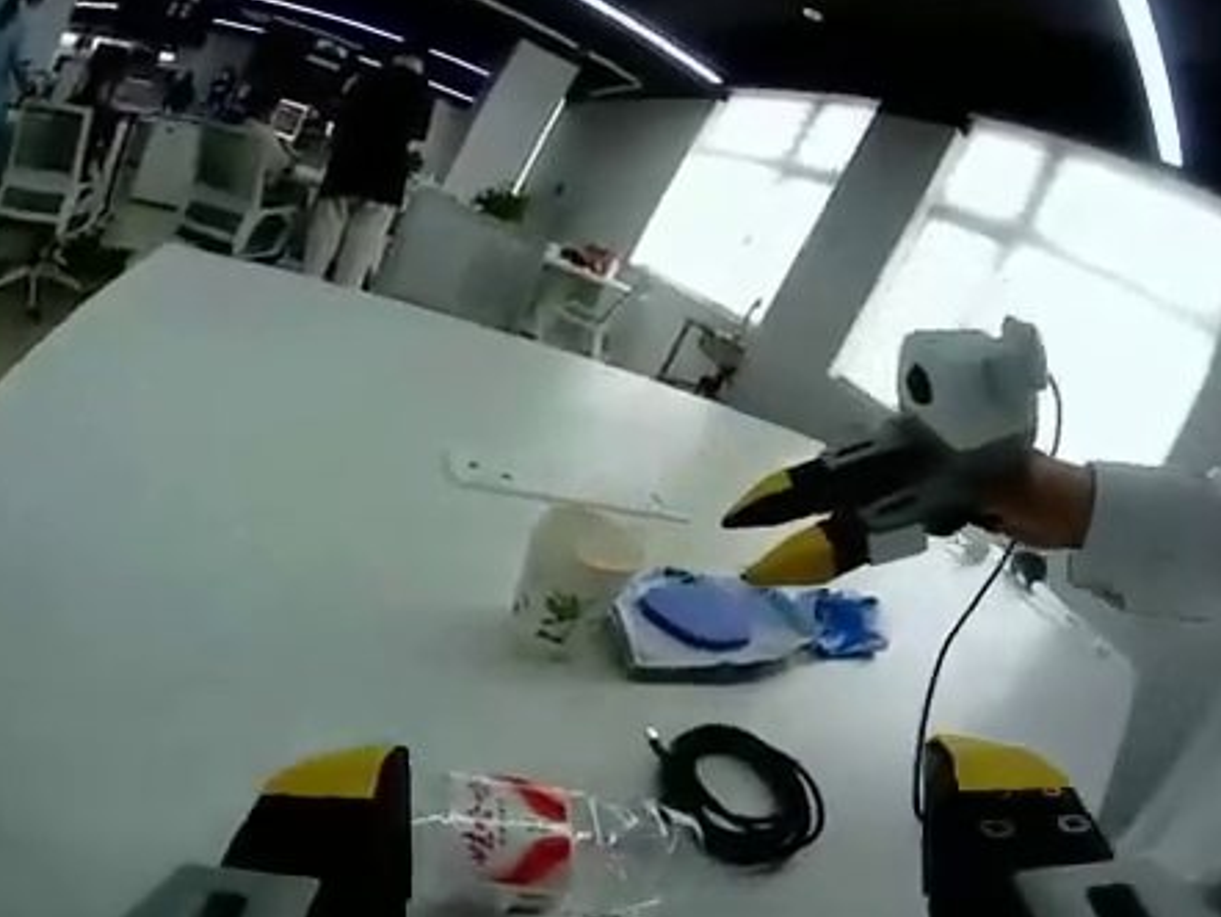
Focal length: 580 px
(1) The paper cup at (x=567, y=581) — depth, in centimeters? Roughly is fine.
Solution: 33 cm
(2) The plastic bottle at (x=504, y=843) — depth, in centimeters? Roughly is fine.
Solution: 17 cm
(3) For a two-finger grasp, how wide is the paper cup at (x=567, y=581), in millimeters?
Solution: 57 mm
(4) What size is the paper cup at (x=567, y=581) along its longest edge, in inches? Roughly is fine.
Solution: 4 in
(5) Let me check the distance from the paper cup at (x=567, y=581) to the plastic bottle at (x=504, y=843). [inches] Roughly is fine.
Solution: 7 in
